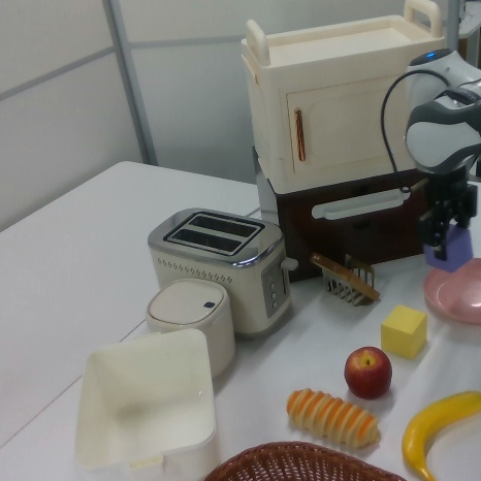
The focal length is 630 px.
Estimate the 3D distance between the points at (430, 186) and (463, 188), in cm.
5.4
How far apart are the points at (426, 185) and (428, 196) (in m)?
0.021
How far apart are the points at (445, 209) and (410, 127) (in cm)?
23.4
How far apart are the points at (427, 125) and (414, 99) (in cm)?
12.6
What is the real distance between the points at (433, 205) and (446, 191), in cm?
3.9
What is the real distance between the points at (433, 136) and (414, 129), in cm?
3.2
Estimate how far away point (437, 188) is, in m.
1.027
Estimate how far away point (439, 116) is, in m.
0.832
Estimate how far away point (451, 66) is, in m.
0.911
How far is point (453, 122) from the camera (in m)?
0.816
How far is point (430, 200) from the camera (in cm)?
105.0
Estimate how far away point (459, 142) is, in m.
0.822
